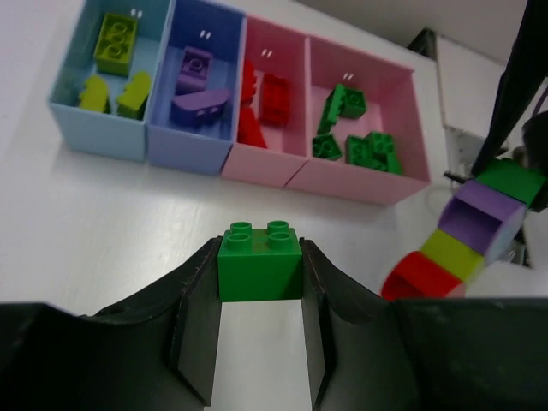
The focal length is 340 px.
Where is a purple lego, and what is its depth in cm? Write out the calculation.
Location: (482, 217)
Edges: (464, 243), (502, 193)
Size in pixels = √((502 − 464)² + (243 − 193)²) = 63 px
Real size ≈ 3.6 cm
Depth = focal length × real size ÷ size in pixels = 340 × 3.6 ÷ 63 = 19.4 cm
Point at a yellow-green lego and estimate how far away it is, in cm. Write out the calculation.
Location: (454, 256)
Edges: (444, 268), (461, 243)
Size in pixels = √((461 − 444)² + (268 − 243)²) = 30 px
Real size ≈ 1.8 cm
Depth = focal length × real size ÷ size in pixels = 340 × 1.8 ÷ 30 = 20.4 cm
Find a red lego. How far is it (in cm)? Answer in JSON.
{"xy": [417, 277], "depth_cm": 19.5}
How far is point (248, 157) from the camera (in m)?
0.321
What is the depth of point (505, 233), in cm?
19.4
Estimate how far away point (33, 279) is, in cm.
27.5
